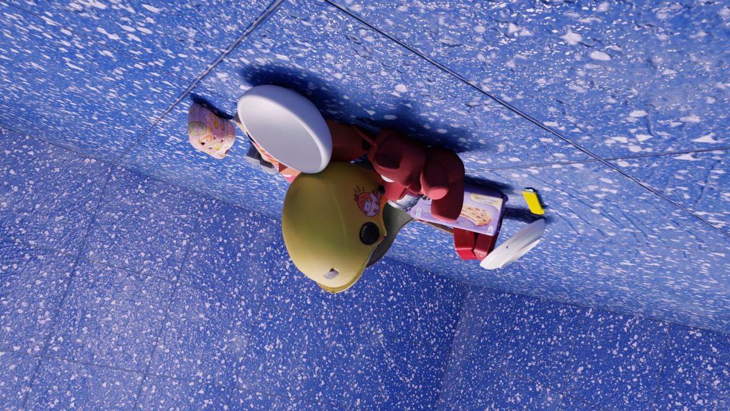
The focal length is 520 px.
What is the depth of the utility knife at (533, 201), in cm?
106.5
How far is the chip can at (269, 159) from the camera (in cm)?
110.6
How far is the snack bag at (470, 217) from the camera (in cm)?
108.7
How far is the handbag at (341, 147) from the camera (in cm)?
99.5
